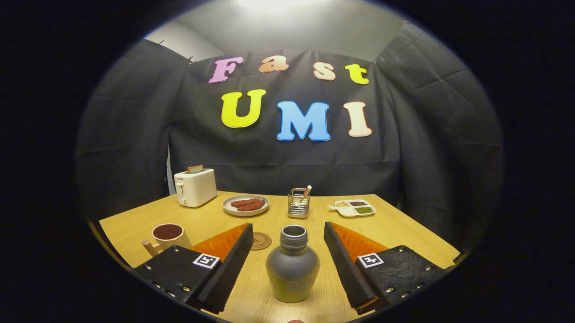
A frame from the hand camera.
camera-to-table located at [404, 229] distance: 0.32 metres
camera-to-spot at pixel [280, 116] distance: 0.86 metres
camera-to-spot at pixel [409, 184] distance: 0.59 metres
camera-to-spot at pixel [290, 67] distance: 0.82 metres
camera-to-spot at pixel [263, 168] distance: 0.90 metres
camera-to-spot at pixel [333, 147] distance: 0.84 metres
the spot at pixel [316, 127] depth estimate: 0.84 metres
